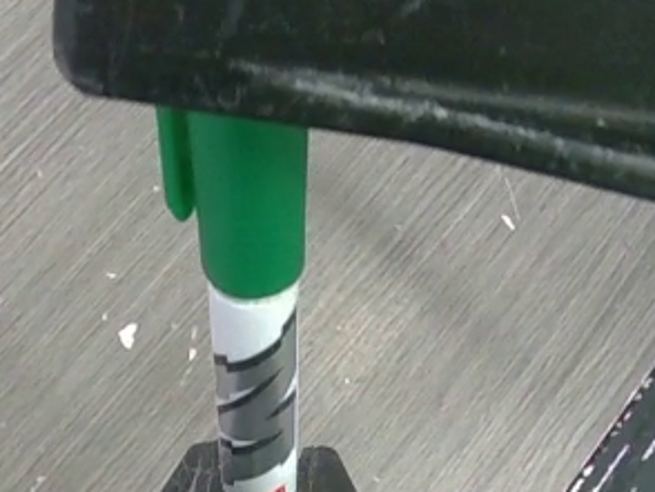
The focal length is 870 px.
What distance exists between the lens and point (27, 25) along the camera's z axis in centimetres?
39.9

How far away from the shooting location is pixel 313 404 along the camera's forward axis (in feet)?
1.225

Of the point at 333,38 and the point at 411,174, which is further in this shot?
the point at 411,174

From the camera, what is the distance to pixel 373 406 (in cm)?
37.9

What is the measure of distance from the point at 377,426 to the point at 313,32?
0.327 metres

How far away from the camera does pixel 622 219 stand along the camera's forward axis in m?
0.435

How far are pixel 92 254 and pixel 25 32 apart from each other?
109 mm

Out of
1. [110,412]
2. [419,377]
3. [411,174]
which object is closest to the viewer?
[110,412]

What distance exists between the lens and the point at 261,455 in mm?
106

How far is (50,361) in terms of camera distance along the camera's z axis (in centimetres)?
35.4

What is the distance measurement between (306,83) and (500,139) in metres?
0.016

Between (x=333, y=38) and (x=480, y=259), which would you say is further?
(x=480, y=259)

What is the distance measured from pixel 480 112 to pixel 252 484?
0.199 feet

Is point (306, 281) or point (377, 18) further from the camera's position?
point (306, 281)

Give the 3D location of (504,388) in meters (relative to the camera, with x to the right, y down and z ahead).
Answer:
(0.079, 0.064, 0.395)

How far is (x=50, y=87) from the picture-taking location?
0.392 meters

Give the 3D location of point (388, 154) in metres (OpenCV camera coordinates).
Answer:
(0.028, -0.041, 0.419)

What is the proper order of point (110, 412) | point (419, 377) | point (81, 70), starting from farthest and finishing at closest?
point (419, 377)
point (110, 412)
point (81, 70)

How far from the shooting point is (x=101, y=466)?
0.345 metres

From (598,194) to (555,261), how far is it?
0.042 metres

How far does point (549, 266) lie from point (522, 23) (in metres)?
0.365

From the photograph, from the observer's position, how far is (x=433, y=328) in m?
0.396

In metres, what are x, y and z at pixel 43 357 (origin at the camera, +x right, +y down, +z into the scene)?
(-0.118, 0.046, 0.354)
